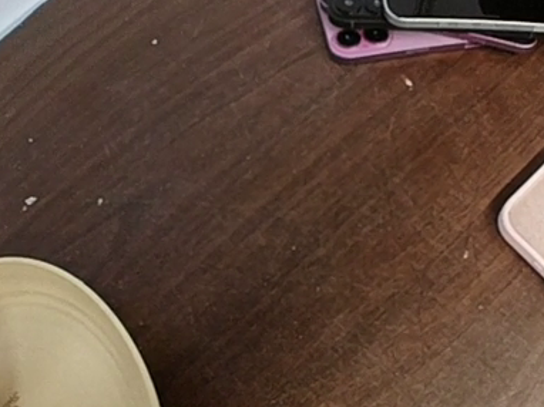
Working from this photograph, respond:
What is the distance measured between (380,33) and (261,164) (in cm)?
11.3

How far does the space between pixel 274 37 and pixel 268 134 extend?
0.077m

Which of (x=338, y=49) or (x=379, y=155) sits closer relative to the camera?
(x=379, y=155)

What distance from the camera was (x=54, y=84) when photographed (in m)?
0.326

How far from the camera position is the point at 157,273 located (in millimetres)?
255

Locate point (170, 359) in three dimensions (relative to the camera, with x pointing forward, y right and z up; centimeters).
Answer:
(23.5, -5.4, -7.9)

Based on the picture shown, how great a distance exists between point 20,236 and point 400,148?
0.240m

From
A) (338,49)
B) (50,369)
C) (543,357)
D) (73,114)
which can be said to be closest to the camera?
(543,357)

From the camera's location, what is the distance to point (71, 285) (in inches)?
9.06

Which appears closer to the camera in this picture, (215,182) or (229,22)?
(215,182)

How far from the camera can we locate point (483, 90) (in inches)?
10.58

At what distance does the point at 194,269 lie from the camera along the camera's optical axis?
0.827ft

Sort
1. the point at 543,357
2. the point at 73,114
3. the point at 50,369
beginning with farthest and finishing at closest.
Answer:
the point at 73,114, the point at 50,369, the point at 543,357

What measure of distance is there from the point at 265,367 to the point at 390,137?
0.472ft

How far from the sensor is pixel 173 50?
0.318 metres

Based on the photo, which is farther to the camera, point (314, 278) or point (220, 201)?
point (220, 201)

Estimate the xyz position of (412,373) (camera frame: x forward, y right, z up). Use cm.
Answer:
(21.3, 6.6, -8.2)

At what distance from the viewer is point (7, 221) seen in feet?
0.936

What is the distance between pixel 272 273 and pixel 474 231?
0.357ft

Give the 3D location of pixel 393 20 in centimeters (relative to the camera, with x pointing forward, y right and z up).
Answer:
(26.2, 6.9, 10.9)

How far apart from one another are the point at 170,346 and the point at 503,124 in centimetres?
22.6

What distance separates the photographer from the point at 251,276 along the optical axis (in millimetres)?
246

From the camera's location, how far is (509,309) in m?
0.216
